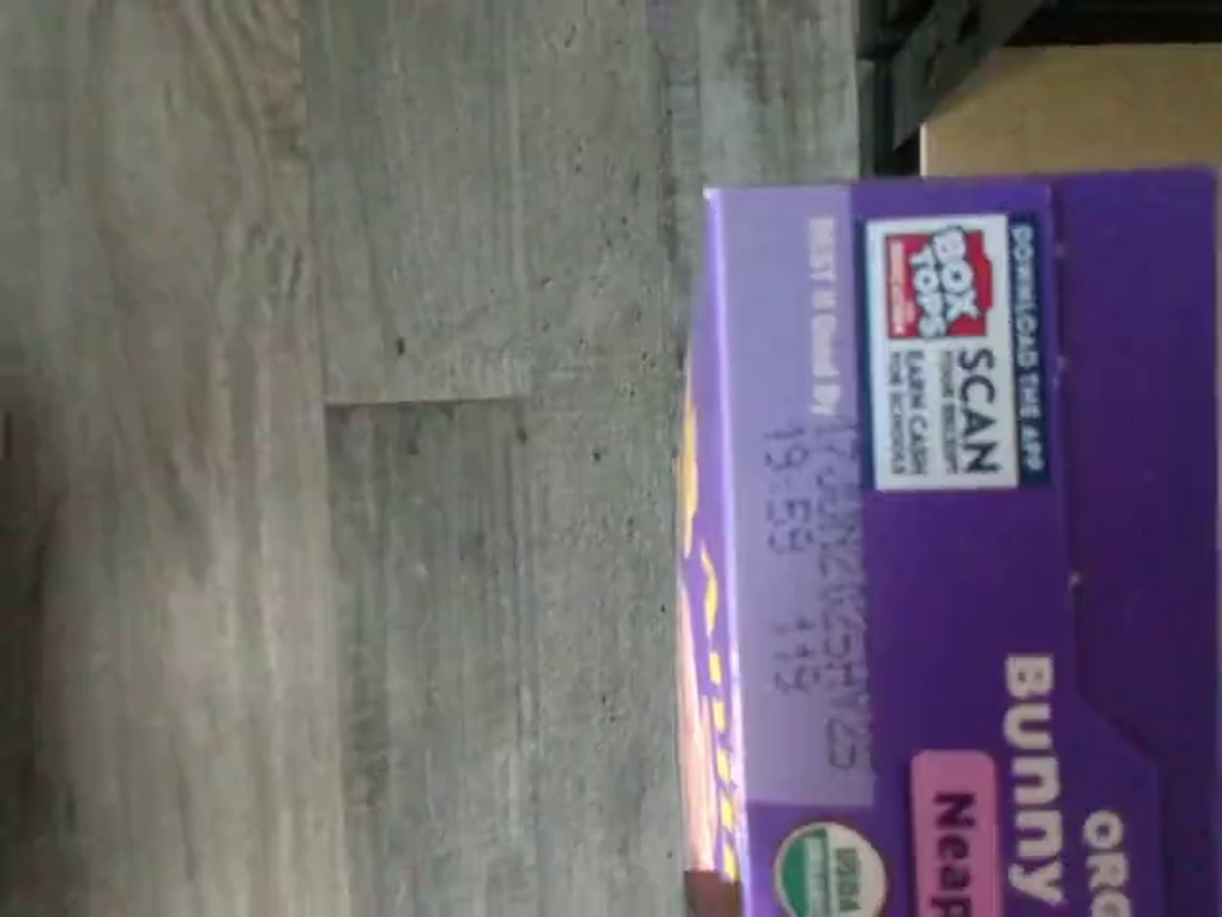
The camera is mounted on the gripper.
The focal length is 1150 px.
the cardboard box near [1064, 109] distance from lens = 0.410 m
